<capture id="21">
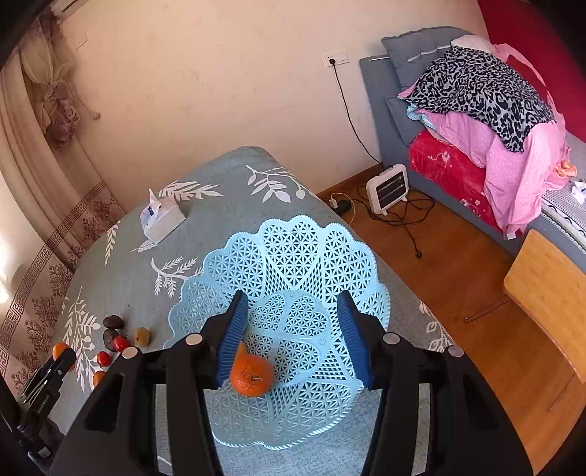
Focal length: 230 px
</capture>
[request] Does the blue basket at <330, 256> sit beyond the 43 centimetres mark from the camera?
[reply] Nope
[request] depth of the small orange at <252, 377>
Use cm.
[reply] 16 centimetres
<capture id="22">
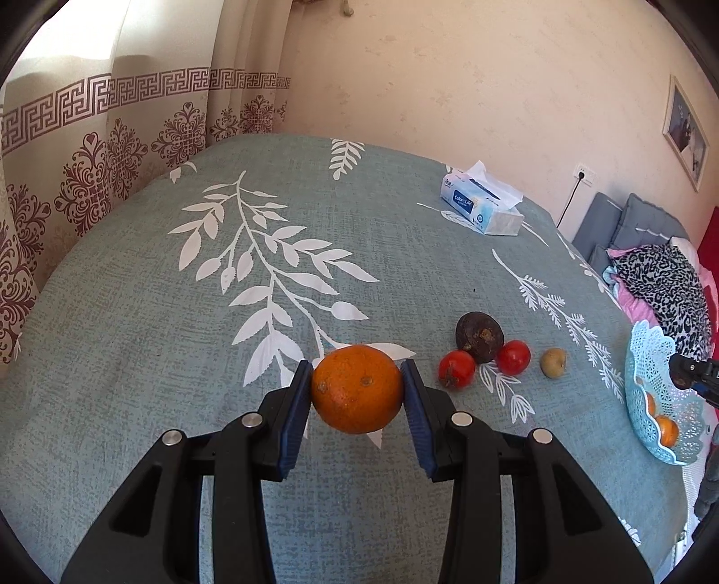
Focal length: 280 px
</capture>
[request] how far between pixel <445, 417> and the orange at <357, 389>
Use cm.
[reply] 3 centimetres
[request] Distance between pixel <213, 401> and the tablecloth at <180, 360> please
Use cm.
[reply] 4 centimetres
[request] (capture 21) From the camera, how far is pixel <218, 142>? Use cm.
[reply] 112 centimetres
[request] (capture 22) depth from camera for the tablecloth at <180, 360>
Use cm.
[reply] 15 centimetres
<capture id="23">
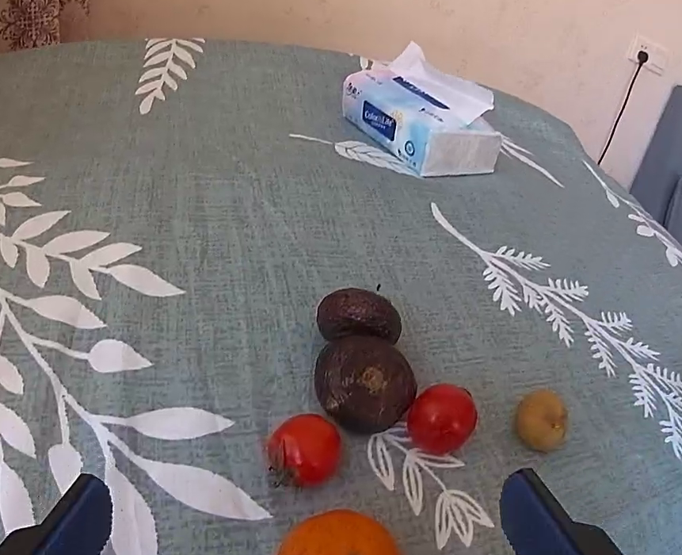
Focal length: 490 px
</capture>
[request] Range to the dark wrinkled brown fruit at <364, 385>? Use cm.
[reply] 19 centimetres
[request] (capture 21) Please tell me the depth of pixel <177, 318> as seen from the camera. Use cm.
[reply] 21 centimetres
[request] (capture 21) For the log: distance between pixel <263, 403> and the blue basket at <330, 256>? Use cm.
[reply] 15 centimetres
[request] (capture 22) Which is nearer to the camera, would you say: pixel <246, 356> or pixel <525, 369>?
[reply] Pixel <246, 356>
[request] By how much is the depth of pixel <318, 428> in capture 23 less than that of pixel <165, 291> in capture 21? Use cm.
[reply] 15 centimetres
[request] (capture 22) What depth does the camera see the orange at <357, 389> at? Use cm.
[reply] 10 centimetres
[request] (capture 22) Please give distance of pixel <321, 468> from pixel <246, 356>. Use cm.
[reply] 9 centimetres
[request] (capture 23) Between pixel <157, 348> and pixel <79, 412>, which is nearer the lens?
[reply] Pixel <79, 412>
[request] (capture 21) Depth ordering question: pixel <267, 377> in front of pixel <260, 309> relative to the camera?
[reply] Yep
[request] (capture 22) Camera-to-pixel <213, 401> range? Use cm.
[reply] 14 centimetres
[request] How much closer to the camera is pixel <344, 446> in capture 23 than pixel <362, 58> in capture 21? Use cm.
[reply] 87 centimetres
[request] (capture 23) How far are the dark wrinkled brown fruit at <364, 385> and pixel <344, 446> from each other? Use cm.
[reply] 3 centimetres
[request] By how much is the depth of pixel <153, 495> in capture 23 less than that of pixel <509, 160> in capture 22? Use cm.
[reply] 90 centimetres
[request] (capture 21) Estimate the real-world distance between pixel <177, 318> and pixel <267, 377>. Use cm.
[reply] 12 centimetres
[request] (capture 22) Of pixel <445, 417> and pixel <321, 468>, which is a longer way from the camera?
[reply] Pixel <321, 468>
